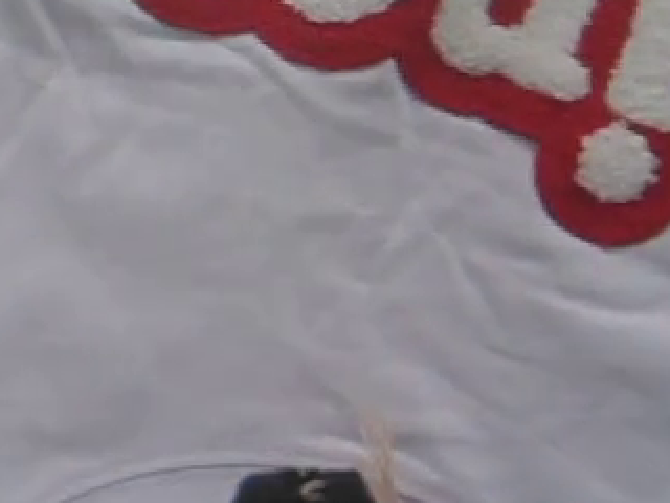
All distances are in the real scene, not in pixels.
The distance of the point at <440, 11> from the point at <587, 357> is about 96 millimeters.
Relative to the camera, the point at <440, 11> sits at a depth of 270 millimeters.
The scene depth at the point at <118, 139> is 270 millimeters.
Judging by eye, the point at <610, 32> is 269 millimeters from the camera.
The distance between the camera and the point at <103, 480> comes out to 264 millimeters.
The point at <423, 342> sits 266 millimeters from the camera.
